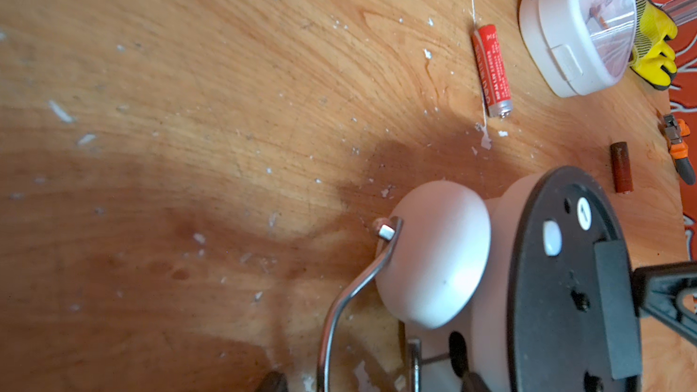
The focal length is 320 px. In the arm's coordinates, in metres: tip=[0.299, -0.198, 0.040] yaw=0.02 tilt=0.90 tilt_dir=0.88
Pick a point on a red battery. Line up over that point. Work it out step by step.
Red battery: pixel (493, 71)
Where the gripper would land: (339, 369)
Offset right in the picture ≈ 0.091 m
Offset up in the picture ≈ 0.137 m
Picture right, in the arm's axes = (cos(yaw), sin(yaw)) = (cos(0.02), sin(0.02)) = (1.000, 0.020)
Picture up, in the arm's axes = (-sin(yaw), cos(yaw)) = (-0.020, 1.000)
Move = offset right · picture right + offset up · picture up = 0.091 · (1.000, 0.020) + 0.137 · (-0.020, 1.000) = (0.088, 0.139) m
New position = tip + move = (0.299, -0.198) + (0.088, 0.139) = (0.387, -0.059) m
Length of the move = √(0.088² + 0.139²) = 0.165 m
Lined up before moving (within 0.02 m)? 0.165 ≥ 0.02, so no
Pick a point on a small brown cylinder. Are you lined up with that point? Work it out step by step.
Small brown cylinder: pixel (620, 167)
Where the gripper would land: (339, 369)
Offset right in the picture ≈ 0.316 m
Offset up in the picture ≈ 0.124 m
Picture right, in the arm's axes = (cos(yaw), sin(yaw)) = (cos(0.02), sin(0.02)) = (1.000, 0.020)
Picture up, in the arm's axes = (-sin(yaw), cos(yaw)) = (-0.020, 1.000)
Move = offset right · picture right + offset up · picture up = 0.316 · (1.000, 0.020) + 0.124 · (-0.020, 1.000) = (0.314, 0.130) m
New position = tip + move = (0.299, -0.198) + (0.314, 0.130) = (0.613, -0.068) m
Length of the move = √(0.314² + 0.130²) = 0.340 m
Lined up (within 0.02 m)? 0.340 ≥ 0.02, so no
